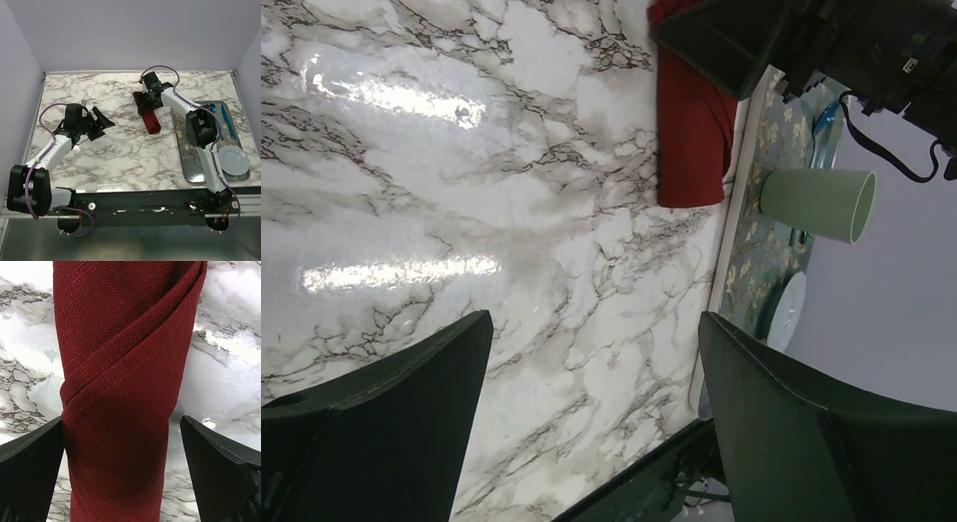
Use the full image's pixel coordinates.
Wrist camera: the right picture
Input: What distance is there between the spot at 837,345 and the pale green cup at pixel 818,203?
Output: The real-world distance between the spot at 837,345 and the pale green cup at pixel 818,203 is approximately 42.9 cm.
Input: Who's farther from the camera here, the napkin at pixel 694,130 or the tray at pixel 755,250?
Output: Comparing how far the napkin at pixel 694,130 and the tray at pixel 755,250 are from the camera, the farther is the tray.
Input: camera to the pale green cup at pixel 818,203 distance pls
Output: Looking through the camera, the pale green cup at pixel 818,203 is about 45.2 cm away.
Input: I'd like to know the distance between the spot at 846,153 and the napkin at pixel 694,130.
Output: Measured in 3D, the distance from the spot at 846,153 to the napkin at pixel 694,130 is 56.6 cm.
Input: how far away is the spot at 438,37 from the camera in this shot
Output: From the look of it, the spot at 438,37 is 19.1 cm from the camera.
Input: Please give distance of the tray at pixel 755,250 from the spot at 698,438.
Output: A string stretched from the tray at pixel 755,250 to the spot at 698,438 would measure 25.7 cm.
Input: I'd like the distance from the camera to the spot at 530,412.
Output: The distance between the lens and the spot at 530,412 is 30.9 cm.
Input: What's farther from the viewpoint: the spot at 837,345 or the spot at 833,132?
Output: Of the pair the spot at 837,345 and the spot at 833,132, the one farther out is the spot at 837,345.
